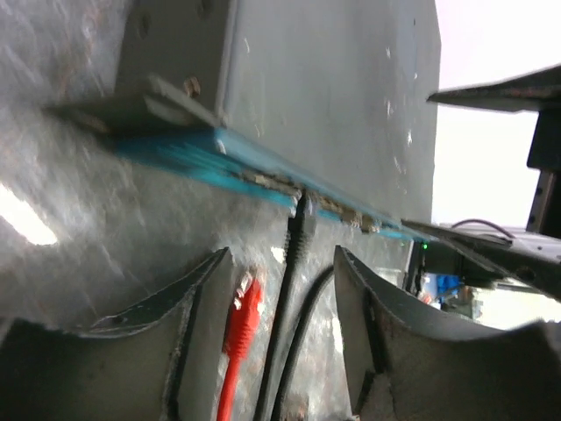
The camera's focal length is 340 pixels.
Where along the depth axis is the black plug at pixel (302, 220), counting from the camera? 15.5 centimeters
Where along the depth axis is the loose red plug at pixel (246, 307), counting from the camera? 15.7 centimeters
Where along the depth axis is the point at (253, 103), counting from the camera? 9.5 centimeters
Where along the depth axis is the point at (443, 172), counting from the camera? 81.4 centimeters
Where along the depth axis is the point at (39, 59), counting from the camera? 8.7 centimeters
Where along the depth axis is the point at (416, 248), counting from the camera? 60.5 centimeters
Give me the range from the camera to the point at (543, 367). 3.3 centimeters
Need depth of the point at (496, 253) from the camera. 20.6 centimeters
